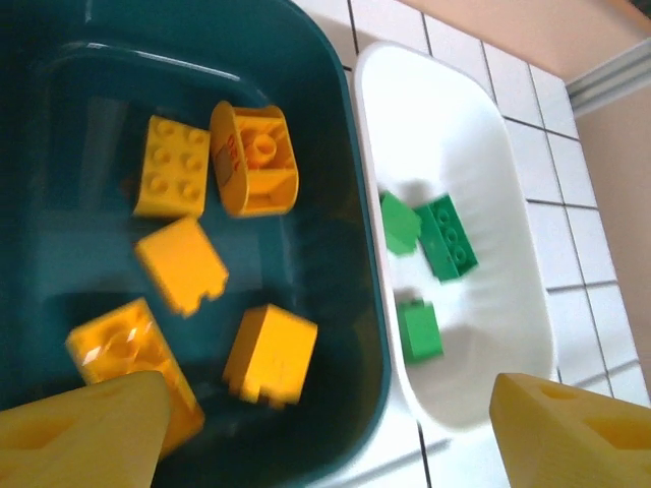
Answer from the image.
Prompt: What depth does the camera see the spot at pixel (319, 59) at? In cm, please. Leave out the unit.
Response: 22.9

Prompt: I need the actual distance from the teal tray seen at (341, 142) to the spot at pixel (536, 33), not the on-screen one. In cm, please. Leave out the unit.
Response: 39.6

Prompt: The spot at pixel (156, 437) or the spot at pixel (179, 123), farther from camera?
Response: spot at pixel (179, 123)

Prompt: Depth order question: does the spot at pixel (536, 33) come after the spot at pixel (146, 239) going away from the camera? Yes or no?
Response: Yes

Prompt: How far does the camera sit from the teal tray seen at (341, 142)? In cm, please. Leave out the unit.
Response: 22.5

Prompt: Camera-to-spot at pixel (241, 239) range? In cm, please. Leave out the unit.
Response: 23.8

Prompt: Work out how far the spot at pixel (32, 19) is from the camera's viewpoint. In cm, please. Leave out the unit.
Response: 17.6

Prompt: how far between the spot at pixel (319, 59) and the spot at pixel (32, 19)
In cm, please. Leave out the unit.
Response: 13.7

